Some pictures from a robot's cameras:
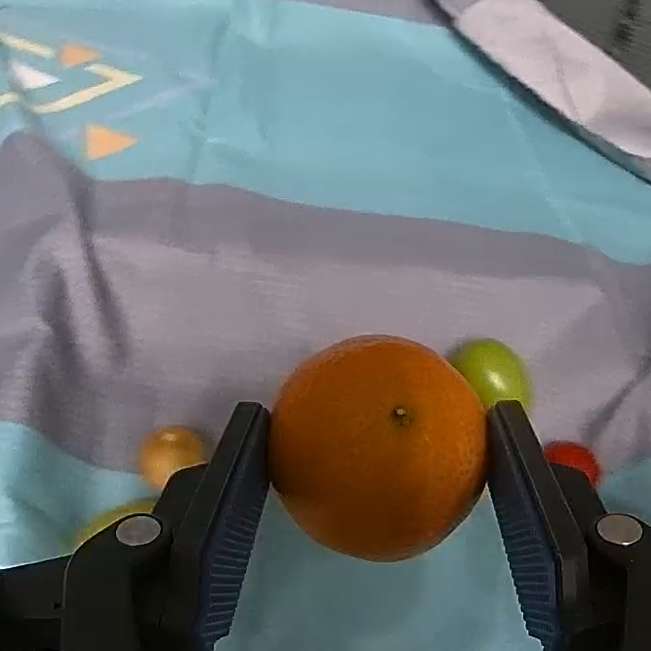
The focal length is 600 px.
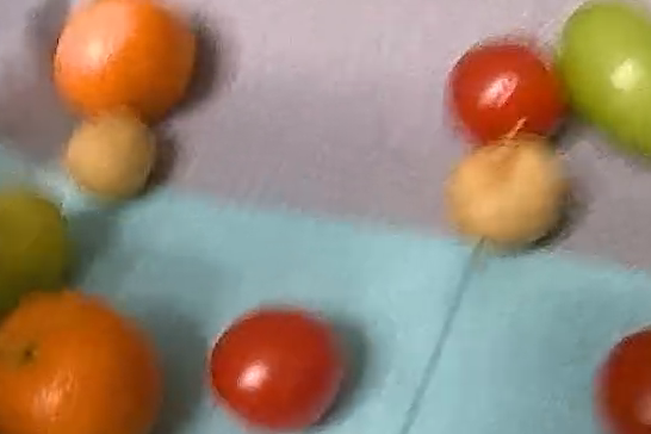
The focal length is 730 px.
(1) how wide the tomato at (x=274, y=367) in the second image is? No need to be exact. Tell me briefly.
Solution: Somewhere near 0.03 metres.
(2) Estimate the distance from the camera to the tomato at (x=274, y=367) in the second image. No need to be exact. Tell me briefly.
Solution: Somewhere near 0.15 metres.
